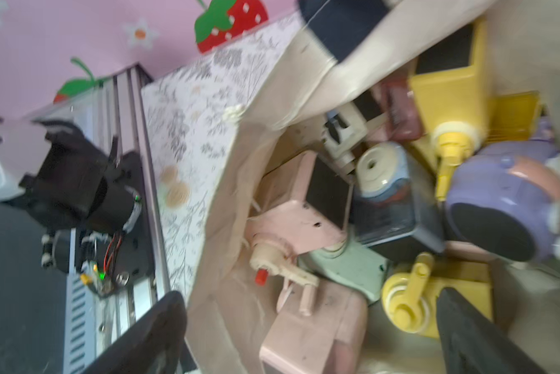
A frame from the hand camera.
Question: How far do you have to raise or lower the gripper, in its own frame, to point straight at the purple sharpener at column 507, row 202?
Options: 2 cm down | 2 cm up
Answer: 2 cm down

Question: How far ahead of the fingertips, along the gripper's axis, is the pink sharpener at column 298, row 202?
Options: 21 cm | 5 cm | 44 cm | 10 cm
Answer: 10 cm

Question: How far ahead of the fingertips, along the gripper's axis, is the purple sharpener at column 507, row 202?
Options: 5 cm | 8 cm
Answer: 8 cm

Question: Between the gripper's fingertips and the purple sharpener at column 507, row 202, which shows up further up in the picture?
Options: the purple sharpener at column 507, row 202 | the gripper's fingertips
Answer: the purple sharpener at column 507, row 202

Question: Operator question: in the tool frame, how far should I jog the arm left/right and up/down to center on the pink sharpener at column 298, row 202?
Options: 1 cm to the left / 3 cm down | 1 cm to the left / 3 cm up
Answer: 1 cm to the left / 3 cm down

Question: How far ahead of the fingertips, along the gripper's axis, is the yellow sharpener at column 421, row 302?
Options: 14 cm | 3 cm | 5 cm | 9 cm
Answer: 9 cm

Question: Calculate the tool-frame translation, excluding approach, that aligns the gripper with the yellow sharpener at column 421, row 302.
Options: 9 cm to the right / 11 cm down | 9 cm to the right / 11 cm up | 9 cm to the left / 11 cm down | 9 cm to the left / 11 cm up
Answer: 9 cm to the right / 11 cm down

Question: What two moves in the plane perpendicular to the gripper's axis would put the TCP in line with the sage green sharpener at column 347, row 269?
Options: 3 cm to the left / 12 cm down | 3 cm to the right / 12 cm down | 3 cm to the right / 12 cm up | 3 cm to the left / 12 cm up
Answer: 3 cm to the right / 12 cm down

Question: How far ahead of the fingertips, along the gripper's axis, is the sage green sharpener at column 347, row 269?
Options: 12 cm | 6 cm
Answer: 12 cm

